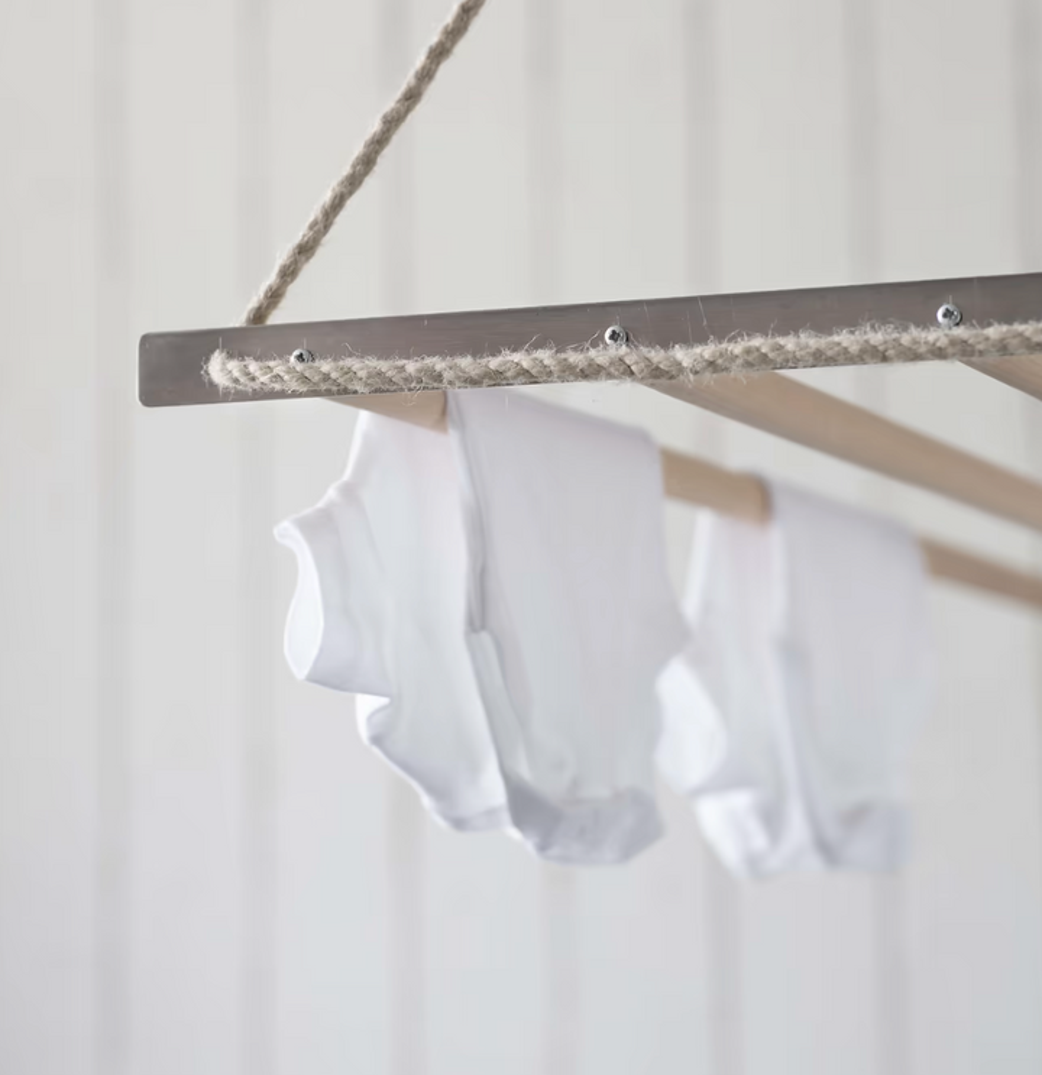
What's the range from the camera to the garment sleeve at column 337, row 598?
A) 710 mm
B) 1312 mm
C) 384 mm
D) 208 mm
A) 710 mm
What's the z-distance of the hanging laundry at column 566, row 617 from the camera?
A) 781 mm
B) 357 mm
A) 781 mm
